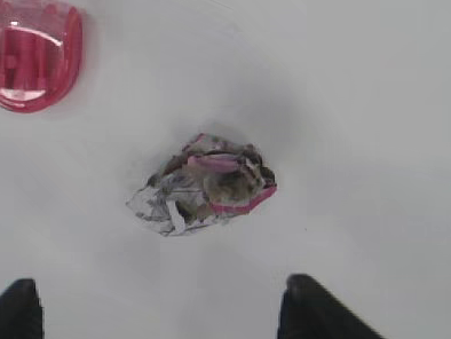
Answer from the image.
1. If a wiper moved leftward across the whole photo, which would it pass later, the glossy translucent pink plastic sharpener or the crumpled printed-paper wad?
the glossy translucent pink plastic sharpener
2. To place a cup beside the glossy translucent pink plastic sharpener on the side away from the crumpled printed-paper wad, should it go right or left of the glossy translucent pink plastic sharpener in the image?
left
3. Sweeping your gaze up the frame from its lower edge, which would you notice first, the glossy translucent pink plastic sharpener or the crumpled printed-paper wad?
the crumpled printed-paper wad
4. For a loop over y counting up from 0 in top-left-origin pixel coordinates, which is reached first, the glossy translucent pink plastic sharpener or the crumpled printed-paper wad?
the glossy translucent pink plastic sharpener
